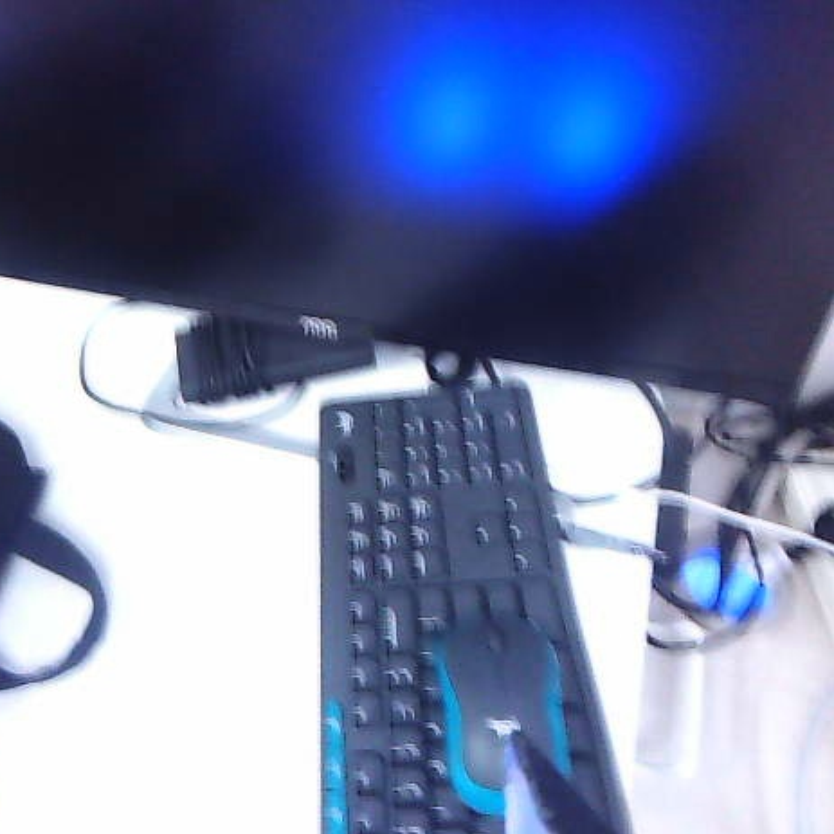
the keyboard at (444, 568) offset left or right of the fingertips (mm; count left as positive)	-70
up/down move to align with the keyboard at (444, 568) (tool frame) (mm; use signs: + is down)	236
